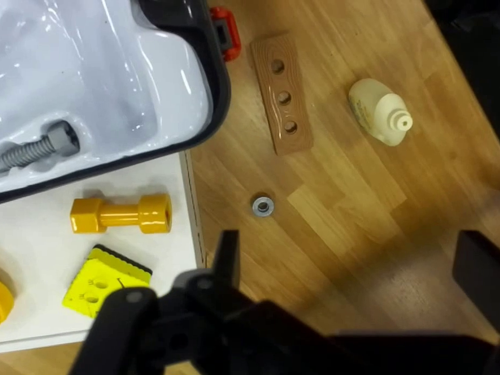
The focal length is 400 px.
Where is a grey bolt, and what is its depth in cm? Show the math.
Position in the image: (38, 147)
Endpoints: (0, 154), (76, 135)
Size in the image = sqrt((76 - 0)**2 + (154 - 135)**2) = 78 px
True size ~ 4.6 cm
Distance from the camera = focal length * true size / size in the image = 400 * 4.6 / 78 = 23.6 cm
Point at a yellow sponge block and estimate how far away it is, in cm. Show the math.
Position in the image: (102, 281)
Endpoints: (92, 318), (123, 258)
Size in the image = sqrt((123 - 92)**2 + (318 - 258)**2) = 68 px
True size ~ 5.6 cm
Distance from the camera = focal length * true size / size in the image = 400 * 5.6 / 68 = 32.9 cm
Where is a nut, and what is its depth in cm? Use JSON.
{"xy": [262, 207], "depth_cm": 45.5}
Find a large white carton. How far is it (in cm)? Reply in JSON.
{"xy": [38, 216], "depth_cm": 30.3}
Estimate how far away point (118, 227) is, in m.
0.319
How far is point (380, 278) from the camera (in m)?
0.520
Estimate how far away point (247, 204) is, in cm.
45.2
